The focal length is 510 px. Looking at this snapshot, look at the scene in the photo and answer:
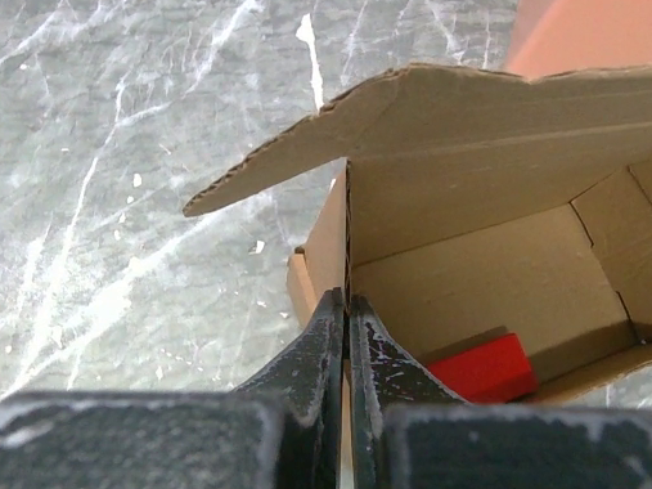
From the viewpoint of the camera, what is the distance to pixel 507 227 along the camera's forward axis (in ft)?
0.912

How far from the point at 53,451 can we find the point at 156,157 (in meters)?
0.250

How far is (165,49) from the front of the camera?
29.0 cm

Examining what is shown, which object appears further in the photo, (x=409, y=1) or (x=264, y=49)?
(x=409, y=1)

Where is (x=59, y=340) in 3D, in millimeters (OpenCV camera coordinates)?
(-119, 43, 231)

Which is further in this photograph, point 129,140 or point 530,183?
point 129,140

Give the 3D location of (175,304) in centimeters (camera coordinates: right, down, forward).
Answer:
(-7.1, 2.9, 24.3)

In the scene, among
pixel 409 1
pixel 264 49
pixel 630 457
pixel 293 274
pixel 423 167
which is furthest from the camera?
pixel 409 1

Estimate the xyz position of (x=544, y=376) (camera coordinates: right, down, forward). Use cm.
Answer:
(11.3, 6.8, 25.3)

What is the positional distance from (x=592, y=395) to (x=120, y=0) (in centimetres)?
34.2

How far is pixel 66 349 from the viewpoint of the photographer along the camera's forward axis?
230 millimetres

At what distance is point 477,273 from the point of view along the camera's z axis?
26.7cm

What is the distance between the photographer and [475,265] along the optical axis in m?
0.268

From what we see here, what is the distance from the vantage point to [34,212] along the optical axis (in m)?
0.249

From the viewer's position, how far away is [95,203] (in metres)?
0.255

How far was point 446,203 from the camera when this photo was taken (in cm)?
19.6

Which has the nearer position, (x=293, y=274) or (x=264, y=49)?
(x=293, y=274)

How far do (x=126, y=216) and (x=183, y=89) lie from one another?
80 millimetres

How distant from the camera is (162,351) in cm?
23.5

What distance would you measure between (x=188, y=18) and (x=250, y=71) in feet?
0.163

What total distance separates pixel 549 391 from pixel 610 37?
18.9cm

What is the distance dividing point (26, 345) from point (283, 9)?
232 mm

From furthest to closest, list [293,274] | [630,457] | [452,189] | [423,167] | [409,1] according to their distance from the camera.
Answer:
[409,1] > [293,274] > [452,189] > [423,167] > [630,457]
